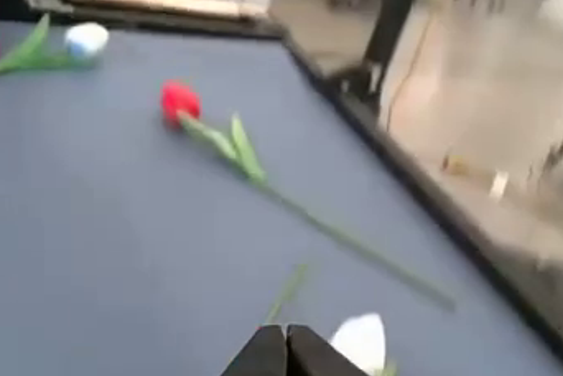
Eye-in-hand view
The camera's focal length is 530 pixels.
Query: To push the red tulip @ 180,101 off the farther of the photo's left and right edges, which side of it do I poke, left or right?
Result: Left
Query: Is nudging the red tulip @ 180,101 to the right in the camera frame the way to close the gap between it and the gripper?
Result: Yes
